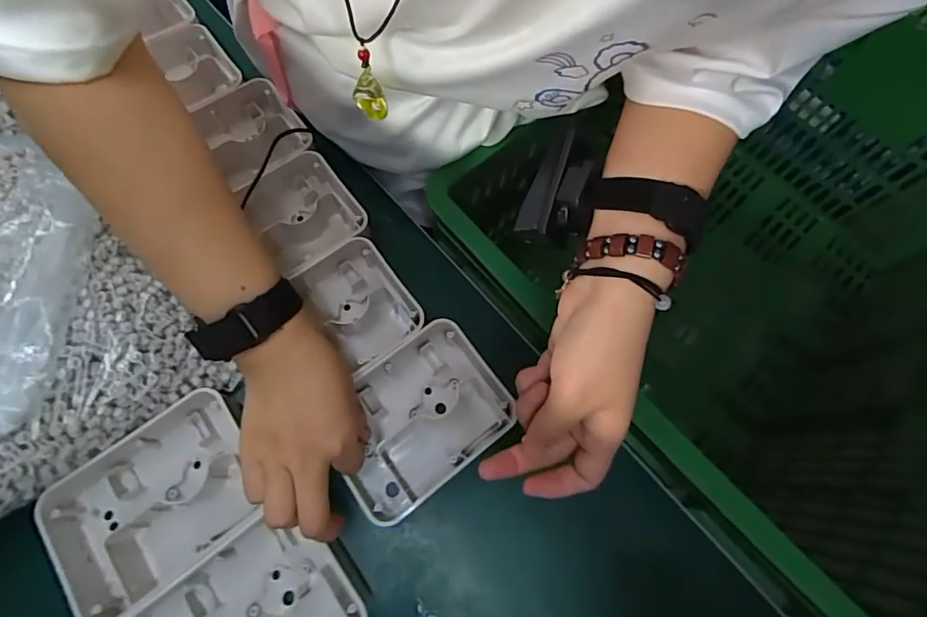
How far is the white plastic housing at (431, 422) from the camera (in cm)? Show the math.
Edges: (347, 485), (491, 370)
Physical span ≈ 14.0 cm
Span in the image = √((491 - 347)² + (485 - 370)²) = 184 px
Focal length ≈ 500 px
Depth = focal length · physical span / span in the image = 500 · 14.0 / 184 = 38.0 cm
